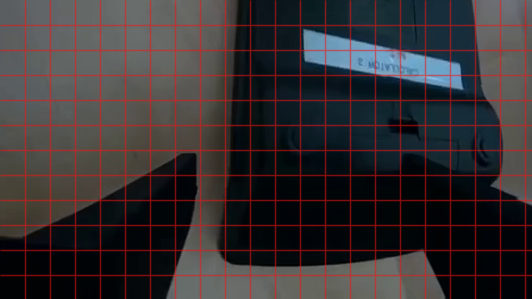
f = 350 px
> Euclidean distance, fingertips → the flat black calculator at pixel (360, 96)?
1.3 in
